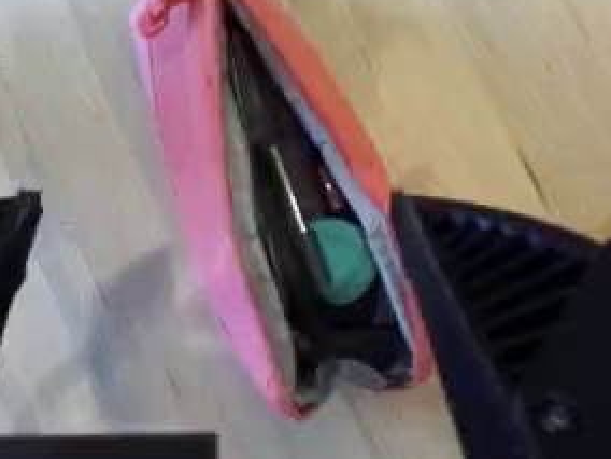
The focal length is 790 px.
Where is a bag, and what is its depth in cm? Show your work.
Position in the image: (272, 160)
Opposite edges: (174, 193), (366, 135)
Size in pixels = sqrt((366 - 174)**2 + (193 - 135)**2) = 201 px
Actual size ~ 8.7 cm
Depth = focal length * actual size / size in pixels = 790 * 8.7 / 201 = 34.2 cm
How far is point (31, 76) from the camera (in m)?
0.426
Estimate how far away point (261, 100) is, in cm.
36.9
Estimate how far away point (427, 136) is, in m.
0.409
